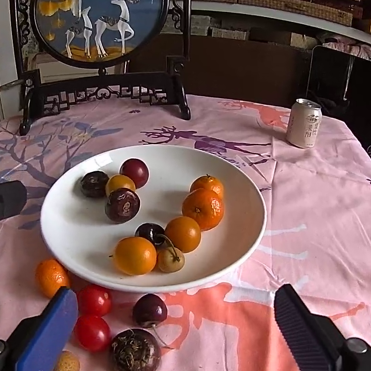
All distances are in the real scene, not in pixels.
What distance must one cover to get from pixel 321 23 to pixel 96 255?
1.304 m

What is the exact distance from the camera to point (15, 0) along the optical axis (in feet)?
1.446

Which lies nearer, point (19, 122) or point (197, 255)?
point (197, 255)

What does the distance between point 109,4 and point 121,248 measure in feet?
1.764

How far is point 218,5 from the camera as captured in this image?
109.0 cm

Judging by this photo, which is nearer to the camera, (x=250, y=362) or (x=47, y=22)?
(x=250, y=362)

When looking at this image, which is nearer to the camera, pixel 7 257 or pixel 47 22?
pixel 7 257

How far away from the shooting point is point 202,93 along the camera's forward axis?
1.262m

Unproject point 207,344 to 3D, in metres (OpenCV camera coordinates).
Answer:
(0.019, 0.130, 0.205)

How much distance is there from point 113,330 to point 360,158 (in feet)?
1.783

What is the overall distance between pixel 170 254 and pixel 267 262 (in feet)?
0.360

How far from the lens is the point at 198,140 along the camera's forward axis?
51.3 cm

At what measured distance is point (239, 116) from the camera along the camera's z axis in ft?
2.140

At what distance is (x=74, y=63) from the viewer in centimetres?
56.1

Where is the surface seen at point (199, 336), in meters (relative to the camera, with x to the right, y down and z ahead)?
(0.012, 0.125, 0.212)

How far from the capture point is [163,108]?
665mm

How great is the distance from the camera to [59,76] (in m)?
1.344
